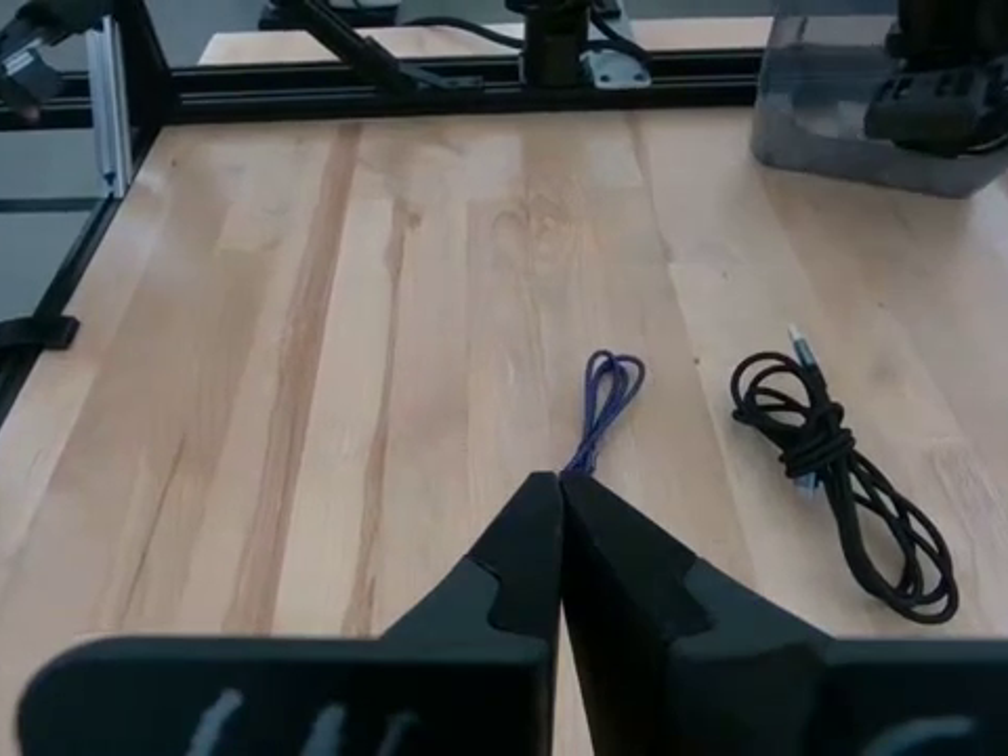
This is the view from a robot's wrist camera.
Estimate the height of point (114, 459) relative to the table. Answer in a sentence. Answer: It's 0.0 centimeters up.
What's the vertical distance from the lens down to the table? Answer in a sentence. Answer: It's 31.0 centimeters up.
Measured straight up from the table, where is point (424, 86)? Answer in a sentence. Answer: Its height is 2.2 centimeters.
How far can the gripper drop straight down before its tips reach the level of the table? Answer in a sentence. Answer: I'd estimate 21.4 centimeters.
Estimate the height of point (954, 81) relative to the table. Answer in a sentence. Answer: It's 11.6 centimeters up.
